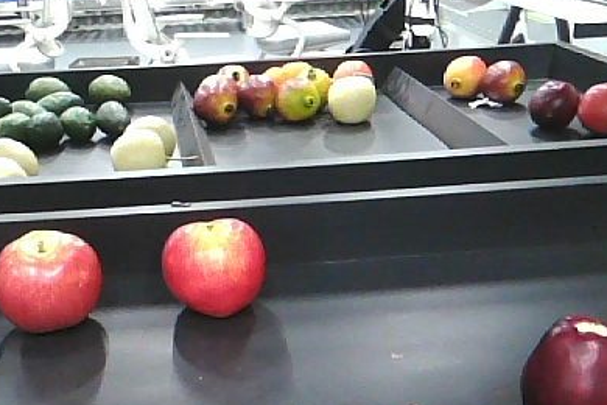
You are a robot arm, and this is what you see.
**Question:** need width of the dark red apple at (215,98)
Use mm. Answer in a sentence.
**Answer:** A grasp on the dark red apple at (215,98) requires a jaw opening of about 78 millimetres.

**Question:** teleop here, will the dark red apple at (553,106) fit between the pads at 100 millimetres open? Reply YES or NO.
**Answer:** YES

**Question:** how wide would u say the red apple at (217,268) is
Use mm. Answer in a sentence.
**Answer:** The real-world width of the red apple at (217,268) is close to 96 millimetres.

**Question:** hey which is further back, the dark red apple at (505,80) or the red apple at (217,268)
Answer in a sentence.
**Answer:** Comparing the dark red apple at (505,80) with the red apple at (217,268), the object at greater depth is the dark red apple.

